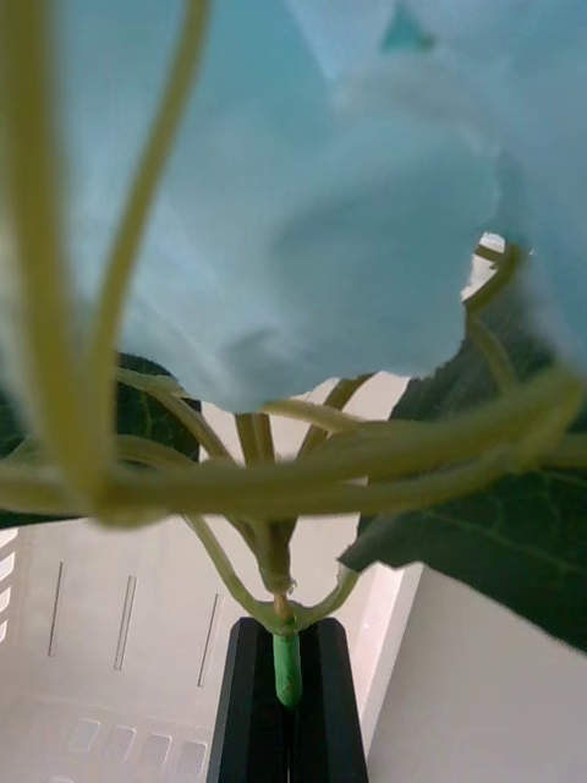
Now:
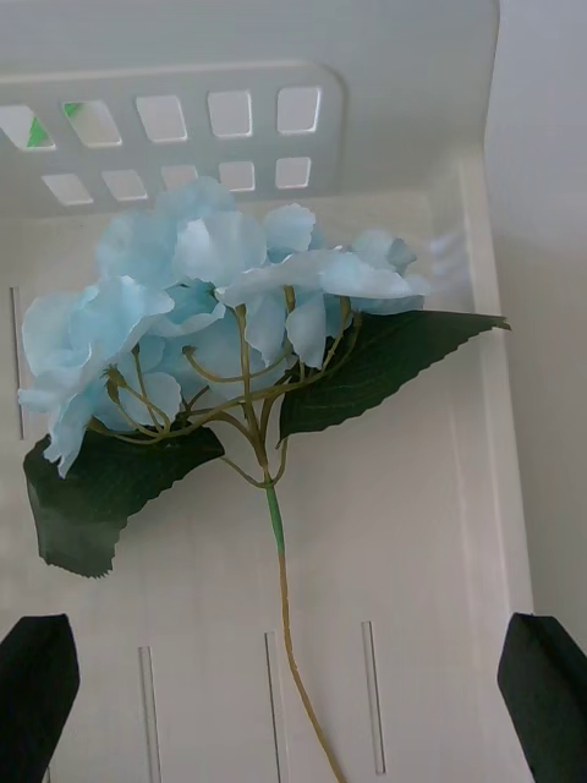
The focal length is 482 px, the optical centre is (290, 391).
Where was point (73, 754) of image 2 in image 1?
[71, 625]
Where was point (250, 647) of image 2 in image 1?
[203, 600]
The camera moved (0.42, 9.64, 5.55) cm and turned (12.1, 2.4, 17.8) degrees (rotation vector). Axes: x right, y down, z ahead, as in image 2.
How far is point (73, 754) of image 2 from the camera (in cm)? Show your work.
Match in image 1: (71, 625)
Lens distortion: too large to triangulate
Estimated depth ≈ 22.1 cm
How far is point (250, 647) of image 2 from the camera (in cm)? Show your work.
Match in image 1: (203, 600)
Lens distortion: small
With the camera's turn undone = (203, 600) rotated by (-12.1, -2.4, -17.8) degrees = (264, 759)
Shift in y = 759 - 647 = 112 px
Pixels from centre = 759 - 391 = 368 px
Depth = (focal length × move down - pixels from centre × move ahead) / shift = (482 × 9.64 - 368 × 5.55) / 112 = (4646.48 - 2042.4) / 112 = 2604.08 / 112 = 23.3 cm
